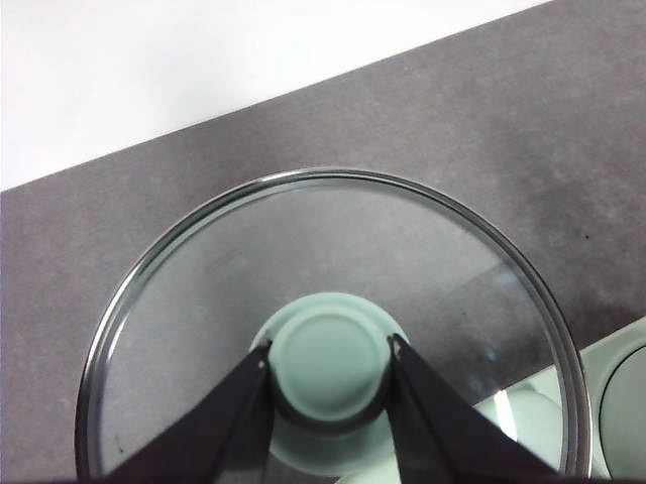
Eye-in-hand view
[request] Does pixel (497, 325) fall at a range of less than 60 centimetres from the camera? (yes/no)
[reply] Yes
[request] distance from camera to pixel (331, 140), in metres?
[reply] About 0.496 metres
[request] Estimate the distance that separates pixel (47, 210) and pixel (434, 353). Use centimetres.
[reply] About 39.5 centimetres
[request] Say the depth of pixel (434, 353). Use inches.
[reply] About 15.6 inches
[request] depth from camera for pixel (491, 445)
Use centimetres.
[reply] About 7.3 centimetres
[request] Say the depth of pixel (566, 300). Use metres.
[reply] About 0.419 metres
